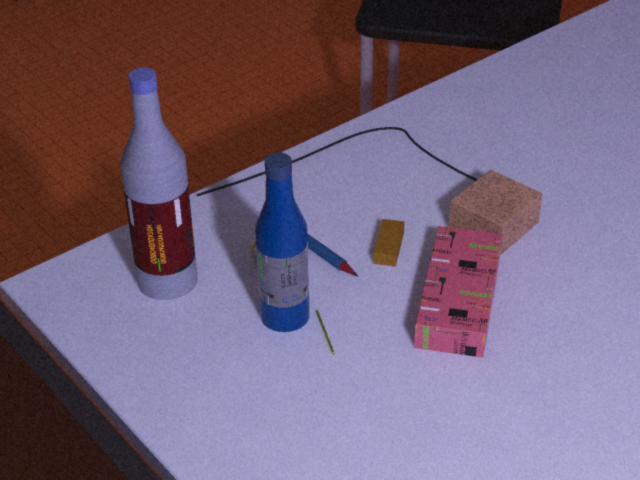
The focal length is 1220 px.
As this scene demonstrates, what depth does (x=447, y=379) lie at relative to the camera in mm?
1401

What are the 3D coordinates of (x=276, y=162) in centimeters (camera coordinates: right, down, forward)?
(-4.8, -8.5, 134.0)

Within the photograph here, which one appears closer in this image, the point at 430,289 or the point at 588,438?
the point at 588,438

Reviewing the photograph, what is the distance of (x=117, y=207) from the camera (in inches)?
115.34

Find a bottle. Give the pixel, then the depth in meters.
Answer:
(282, 251), 1.387 meters

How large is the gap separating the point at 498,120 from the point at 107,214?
1.34 metres

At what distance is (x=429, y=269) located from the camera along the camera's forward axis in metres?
1.49

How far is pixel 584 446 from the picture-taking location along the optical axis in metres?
1.32

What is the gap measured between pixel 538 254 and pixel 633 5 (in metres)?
0.70

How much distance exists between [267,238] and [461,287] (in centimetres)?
25.1

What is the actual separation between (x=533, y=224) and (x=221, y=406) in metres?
0.50

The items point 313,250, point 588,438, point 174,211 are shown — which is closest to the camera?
point 588,438

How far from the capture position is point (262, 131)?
317.2 centimetres

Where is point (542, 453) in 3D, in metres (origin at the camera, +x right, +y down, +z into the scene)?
(0.239, 0.229, 1.313)

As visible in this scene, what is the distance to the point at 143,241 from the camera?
4.789 ft

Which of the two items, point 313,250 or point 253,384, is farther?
point 313,250

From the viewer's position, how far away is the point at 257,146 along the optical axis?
311.9cm

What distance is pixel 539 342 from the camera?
1.45m
